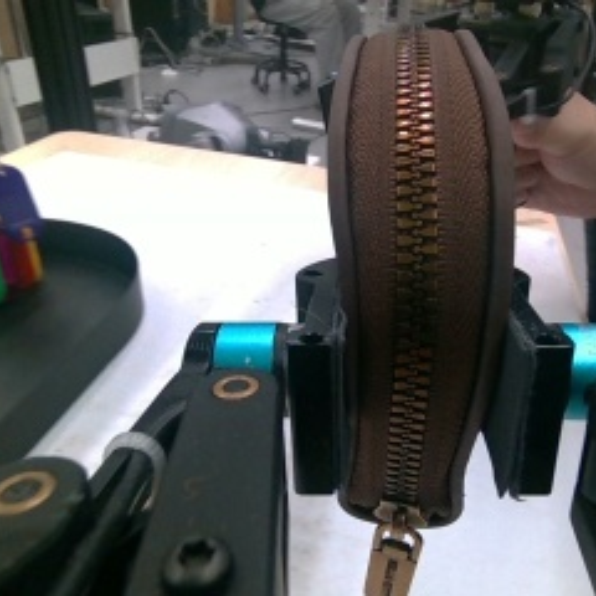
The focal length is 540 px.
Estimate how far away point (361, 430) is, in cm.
9.0
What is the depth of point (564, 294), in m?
0.408
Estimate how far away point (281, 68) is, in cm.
336.5
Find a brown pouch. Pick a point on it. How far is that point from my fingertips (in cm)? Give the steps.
Where the fingertips would meet: pixel (406, 333), depth ≈ 11.4 cm
Brown pouch: pixel (420, 145), depth ≈ 7.8 cm
Ahead = object depth - fingertip depth = 7.8 - 11.4 = -3.6 cm
Right of the fingertips ≈ -0.1 cm
Down from the fingertips ≈ -3.0 cm
Total distance = √(ahead² + right² + down²) = √((-3.6)² + (-0.1)² + (-3.0)²) = 4.7 cm
